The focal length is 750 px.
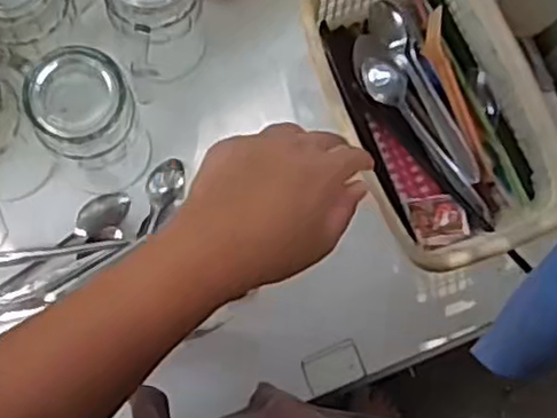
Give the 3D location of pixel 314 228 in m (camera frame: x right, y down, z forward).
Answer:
(0.021, 0.011, 0.430)

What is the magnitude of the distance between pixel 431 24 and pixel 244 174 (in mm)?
277

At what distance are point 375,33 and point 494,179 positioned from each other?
0.502 feet

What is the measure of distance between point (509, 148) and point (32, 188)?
38.1 cm

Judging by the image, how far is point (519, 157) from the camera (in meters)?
0.60

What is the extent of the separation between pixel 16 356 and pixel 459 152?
37.8cm

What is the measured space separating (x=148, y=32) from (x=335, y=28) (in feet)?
0.58

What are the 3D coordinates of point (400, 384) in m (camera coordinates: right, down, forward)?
(0.231, 0.333, 1.428)

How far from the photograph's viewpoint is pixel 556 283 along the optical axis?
37.4cm

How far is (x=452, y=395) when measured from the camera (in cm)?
143.9

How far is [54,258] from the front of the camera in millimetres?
583

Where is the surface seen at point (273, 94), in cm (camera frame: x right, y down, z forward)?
(-0.4, -9.5, 62.7)

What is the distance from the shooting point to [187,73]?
0.62 metres

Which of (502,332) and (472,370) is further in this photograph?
(472,370)

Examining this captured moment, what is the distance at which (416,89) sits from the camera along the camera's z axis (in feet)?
2.02

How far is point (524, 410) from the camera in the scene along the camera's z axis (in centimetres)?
143.0

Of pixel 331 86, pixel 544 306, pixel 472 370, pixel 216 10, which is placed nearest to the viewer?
pixel 544 306

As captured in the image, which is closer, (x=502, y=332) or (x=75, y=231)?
(x=502, y=332)

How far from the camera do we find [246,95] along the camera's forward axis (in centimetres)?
62.8

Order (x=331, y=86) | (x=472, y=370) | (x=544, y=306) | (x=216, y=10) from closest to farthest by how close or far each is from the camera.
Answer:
1. (x=544, y=306)
2. (x=331, y=86)
3. (x=216, y=10)
4. (x=472, y=370)

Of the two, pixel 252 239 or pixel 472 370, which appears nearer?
pixel 252 239

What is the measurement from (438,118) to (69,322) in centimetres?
35.5

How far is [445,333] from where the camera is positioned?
0.59 metres
